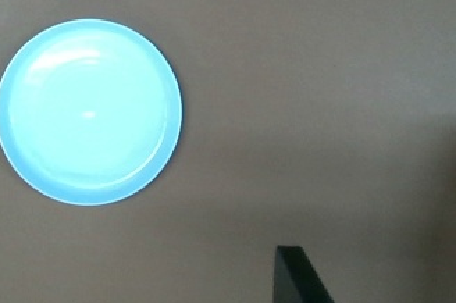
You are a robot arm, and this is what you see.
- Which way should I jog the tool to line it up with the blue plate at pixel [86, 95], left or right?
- left
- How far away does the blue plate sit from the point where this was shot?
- about 55.0 centimeters
